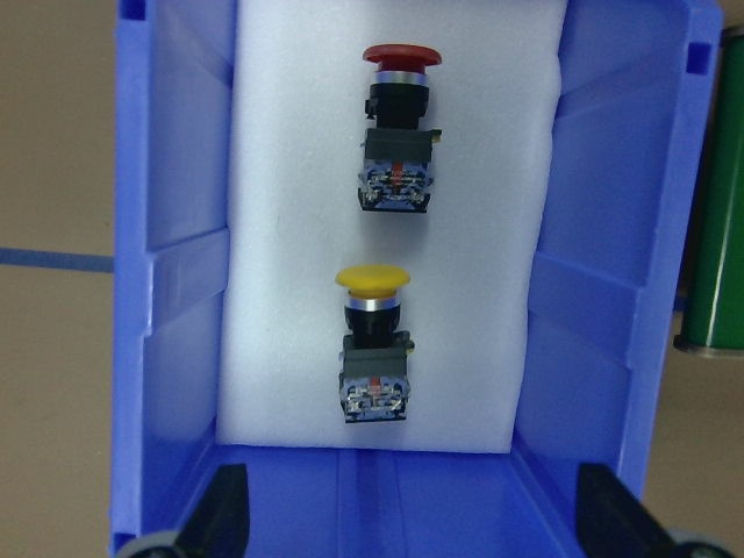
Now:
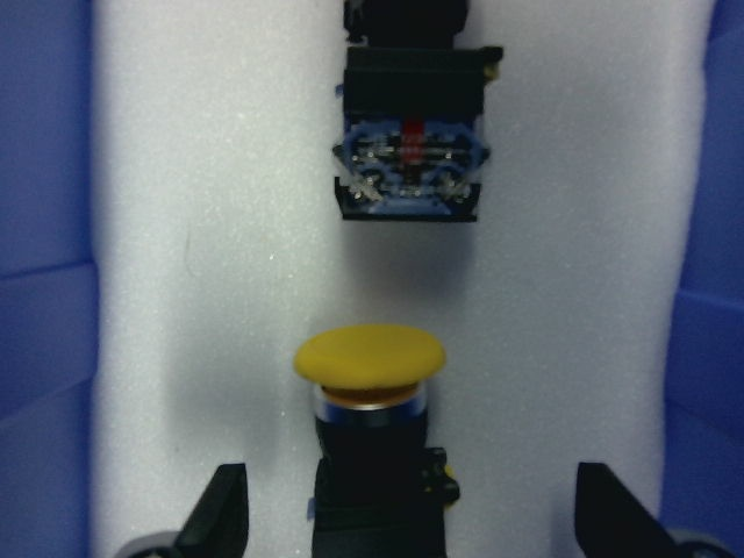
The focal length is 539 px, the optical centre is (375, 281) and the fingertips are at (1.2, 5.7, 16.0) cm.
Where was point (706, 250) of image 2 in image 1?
[547, 231]
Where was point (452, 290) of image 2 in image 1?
[416, 247]
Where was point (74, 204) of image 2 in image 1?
[223, 197]
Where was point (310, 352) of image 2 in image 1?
[343, 274]
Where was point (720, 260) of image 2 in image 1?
[558, 238]
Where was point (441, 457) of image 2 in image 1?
[407, 334]
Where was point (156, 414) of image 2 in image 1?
[257, 310]
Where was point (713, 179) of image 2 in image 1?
[551, 194]
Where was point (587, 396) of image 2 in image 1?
[486, 307]
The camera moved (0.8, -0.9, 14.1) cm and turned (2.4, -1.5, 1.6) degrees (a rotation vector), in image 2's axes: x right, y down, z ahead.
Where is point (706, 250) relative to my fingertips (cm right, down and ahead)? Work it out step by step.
Match in image 1: (547, 231)
Lens distortion: small
Corrected for the turn = (547, 231) rotated by (-2.4, 1.5, -1.6) degrees = (561, 248)
Parallax in x = 561 - 706 = -145 px
Pixels from centre = 561 - 375 = 186 px
Depth = (focal length · move right - pixels from centre · move ahead) / parallax = (539 · 0.8 - 186 · 14.1) / (-145) = (431.2 - 2622.6) / (-145) = -2191.4 / (-145) = 15.1 cm
Right of the camera = (x - centre x) · depth / focal length = (706 - 375) · 15.1 / 539 = 9.3 cm
Down from the camera = (y - centre y) · depth / focal length = (250 - 281) · 15.1 / 539 = -0.9 cm
Offset = (right, down, depth) - fingertips = (9.3, -0.9, 15.1) - (1.2, 5.7, 16.0) = (8.1, -6.6, -0.9) cm
Is that point where the fingertips would close? no
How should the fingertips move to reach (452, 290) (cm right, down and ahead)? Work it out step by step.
Match in image 1: (416, 247)
Lens distortion: small, but the point shifts too little to triangulate reliably
Estimated depth ≈ 15.9 cm
Right of the camera = (x - centre x) · depth / focal length = (452 - 375) · 15.9 / 539 = 2.3 cm
Down from the camera = (y - centre y) · depth / focal length = (290 - 281) · 15.9 / 539 = 0.3 cm
Offset = (right, down, depth) - fingertips = (2.3, 0.3, 15.9) - (1.2, 5.7, 16.0) = (1.1, -5.4, -0.1) cm
Is that point where the fingertips would close? no
